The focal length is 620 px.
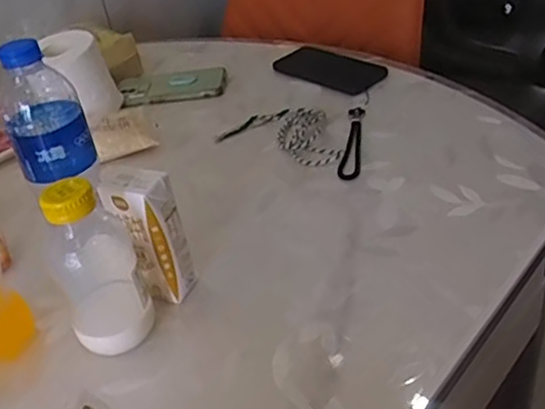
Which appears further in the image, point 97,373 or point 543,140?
point 543,140

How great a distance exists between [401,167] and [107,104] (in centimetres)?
38.7

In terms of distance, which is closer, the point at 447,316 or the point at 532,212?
the point at 447,316

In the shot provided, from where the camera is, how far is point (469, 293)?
19.56 inches

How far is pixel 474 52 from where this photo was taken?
4.044ft

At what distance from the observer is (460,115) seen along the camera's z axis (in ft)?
2.311

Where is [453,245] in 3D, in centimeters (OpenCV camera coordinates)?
(15.9, 3.6, 54.1)

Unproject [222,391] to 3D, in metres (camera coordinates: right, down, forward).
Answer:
(-0.037, 0.137, 0.452)

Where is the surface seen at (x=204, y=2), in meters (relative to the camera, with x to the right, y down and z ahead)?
(-0.129, -0.385, 1.163)

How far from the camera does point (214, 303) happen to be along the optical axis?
528mm

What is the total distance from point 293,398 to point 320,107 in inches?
16.26

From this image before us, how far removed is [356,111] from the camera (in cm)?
74.5

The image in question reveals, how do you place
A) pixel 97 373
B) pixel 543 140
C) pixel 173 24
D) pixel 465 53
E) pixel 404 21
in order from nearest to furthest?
pixel 97 373 < pixel 543 140 < pixel 404 21 < pixel 173 24 < pixel 465 53

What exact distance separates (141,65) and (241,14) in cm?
26.9

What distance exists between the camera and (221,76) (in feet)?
2.791

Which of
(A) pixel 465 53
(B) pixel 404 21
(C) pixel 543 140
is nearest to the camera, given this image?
(C) pixel 543 140

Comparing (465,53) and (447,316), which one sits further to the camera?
(465,53)

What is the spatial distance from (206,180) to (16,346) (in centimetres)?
26.7

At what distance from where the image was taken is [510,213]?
0.573 meters

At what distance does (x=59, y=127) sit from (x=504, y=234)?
394 millimetres

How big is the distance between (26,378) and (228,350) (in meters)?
0.163

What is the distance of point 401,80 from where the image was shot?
2.567ft

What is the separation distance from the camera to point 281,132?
725 mm
